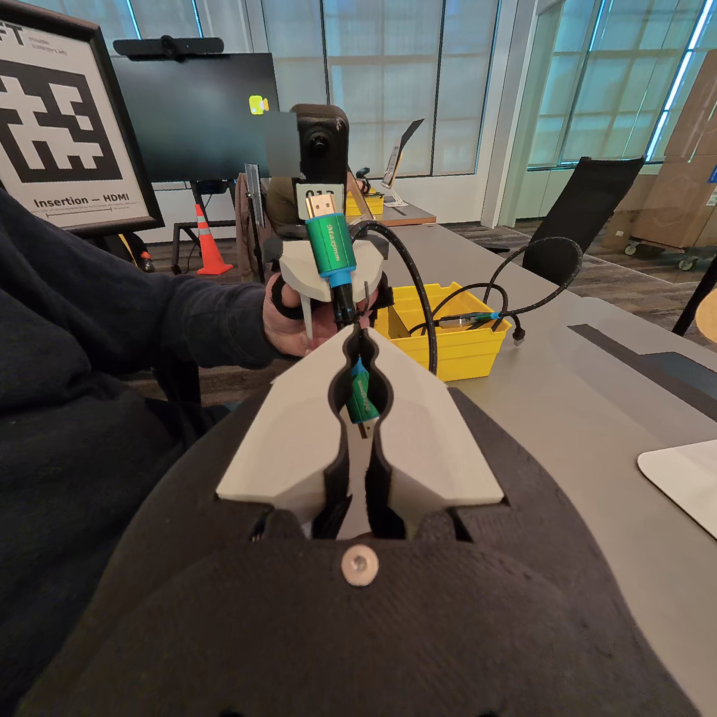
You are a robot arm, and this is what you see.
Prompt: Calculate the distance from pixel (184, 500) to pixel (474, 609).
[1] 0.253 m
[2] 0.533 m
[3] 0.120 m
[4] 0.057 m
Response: 4

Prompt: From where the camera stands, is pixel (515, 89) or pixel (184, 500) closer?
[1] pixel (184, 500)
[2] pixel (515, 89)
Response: 1

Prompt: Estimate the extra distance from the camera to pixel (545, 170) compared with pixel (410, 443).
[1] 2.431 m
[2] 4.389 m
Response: 2

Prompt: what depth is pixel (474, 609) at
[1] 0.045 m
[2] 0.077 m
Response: 1

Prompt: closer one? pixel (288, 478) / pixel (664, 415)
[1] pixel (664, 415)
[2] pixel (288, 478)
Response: 2

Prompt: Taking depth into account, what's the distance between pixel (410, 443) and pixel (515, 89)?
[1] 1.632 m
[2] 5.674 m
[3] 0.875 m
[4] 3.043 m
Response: 2

